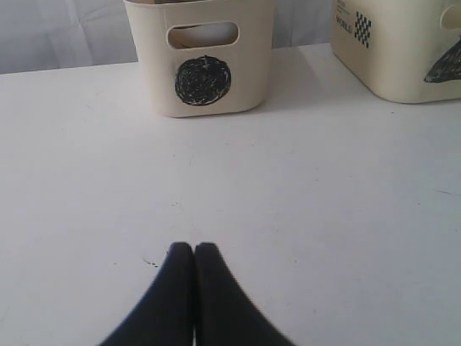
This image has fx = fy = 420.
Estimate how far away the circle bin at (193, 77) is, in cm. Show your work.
Real span ≈ 15.5 cm
Edge pixels: (136, 46), (271, 46)
Span in pixels = 271 - 136 = 135 px
Depth = focal length * real span / span in pixels = 420 * 15.5 / 135 = 48.2 cm
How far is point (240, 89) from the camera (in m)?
0.501
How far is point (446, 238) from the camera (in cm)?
32.9
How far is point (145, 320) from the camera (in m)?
0.078
